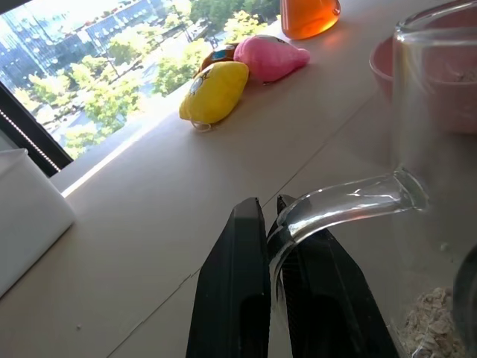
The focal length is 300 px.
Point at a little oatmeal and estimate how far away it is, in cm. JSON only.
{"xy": [428, 329], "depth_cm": 11.2}
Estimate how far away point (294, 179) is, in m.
0.227
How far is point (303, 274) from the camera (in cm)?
6.5
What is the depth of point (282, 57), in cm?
38.2
